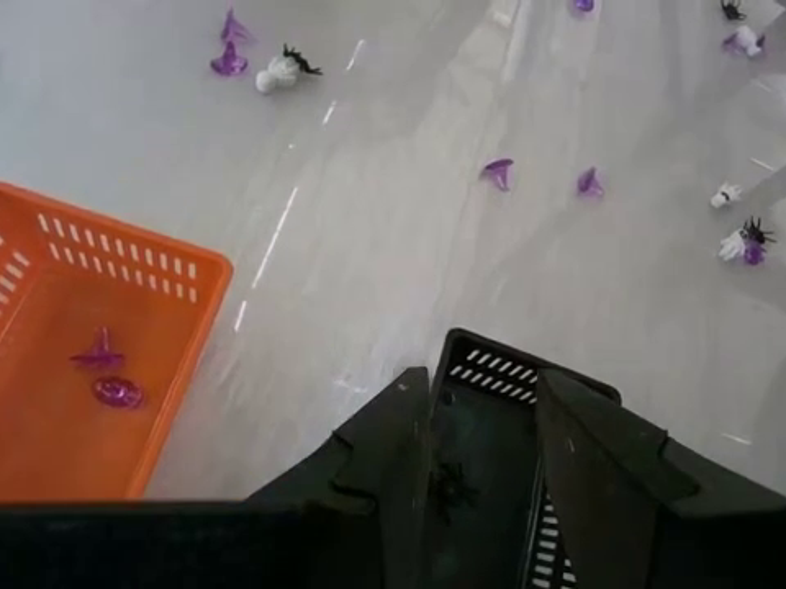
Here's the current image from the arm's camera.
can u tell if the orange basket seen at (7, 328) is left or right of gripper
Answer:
Left.
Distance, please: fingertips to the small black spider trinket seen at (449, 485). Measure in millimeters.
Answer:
224 mm.
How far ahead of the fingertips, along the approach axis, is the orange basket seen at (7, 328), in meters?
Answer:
0.148 m.
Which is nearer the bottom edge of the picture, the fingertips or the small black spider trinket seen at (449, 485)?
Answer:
The small black spider trinket seen at (449, 485).
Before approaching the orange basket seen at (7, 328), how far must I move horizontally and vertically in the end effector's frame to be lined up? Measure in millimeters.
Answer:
228 mm left; 49 mm down.
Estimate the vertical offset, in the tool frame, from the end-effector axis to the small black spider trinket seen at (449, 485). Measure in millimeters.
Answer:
155 mm down.
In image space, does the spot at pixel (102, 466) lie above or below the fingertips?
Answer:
Below.
